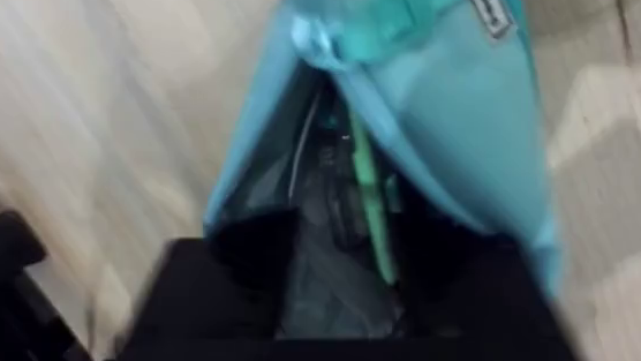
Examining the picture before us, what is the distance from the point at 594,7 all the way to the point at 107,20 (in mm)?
246

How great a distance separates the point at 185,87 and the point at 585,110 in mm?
210

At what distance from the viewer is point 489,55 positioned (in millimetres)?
175

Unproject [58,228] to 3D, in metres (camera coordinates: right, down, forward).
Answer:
(-0.202, 0.037, 0.335)

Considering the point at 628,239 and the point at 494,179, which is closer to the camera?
the point at 494,179

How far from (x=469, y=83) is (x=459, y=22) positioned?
0.025 meters

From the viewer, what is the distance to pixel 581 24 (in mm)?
176

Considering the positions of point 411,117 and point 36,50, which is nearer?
point 411,117

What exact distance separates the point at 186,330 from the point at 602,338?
0.235 metres

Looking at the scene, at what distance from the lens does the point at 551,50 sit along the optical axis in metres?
0.183

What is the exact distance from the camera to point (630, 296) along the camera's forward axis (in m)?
0.218

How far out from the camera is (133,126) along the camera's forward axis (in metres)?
0.272

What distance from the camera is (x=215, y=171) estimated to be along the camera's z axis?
26.7cm

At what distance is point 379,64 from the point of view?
16.2 cm

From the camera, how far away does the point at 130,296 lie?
0.344 meters

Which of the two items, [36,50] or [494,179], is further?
[36,50]

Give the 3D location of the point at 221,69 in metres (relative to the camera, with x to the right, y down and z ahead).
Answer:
(-0.054, -0.061, 0.236)

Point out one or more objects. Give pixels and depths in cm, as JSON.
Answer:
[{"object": "gaping pouch", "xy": [430, 110], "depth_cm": 16.7}]
